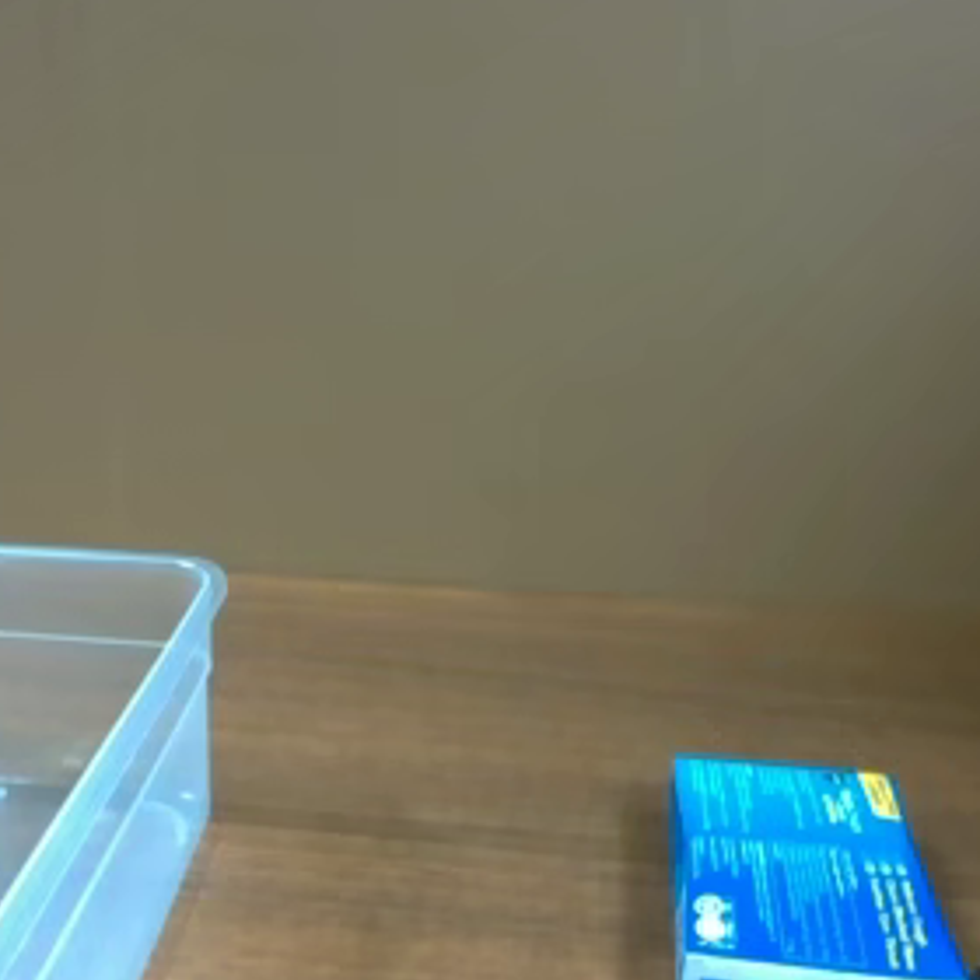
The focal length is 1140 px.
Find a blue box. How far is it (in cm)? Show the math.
Location: (813, 936)
Edges: (675, 891), (941, 911)
Size in pixels = √((941 − 675)² + (911 − 891)²) = 267 px
Real size ≈ 8.1 cm
Distance = focal length × real size / size in pixels = 1140 × 8.1 / 267 = 34.6 cm
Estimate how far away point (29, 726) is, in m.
0.440
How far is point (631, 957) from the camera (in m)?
0.374
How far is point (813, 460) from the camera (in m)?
0.584
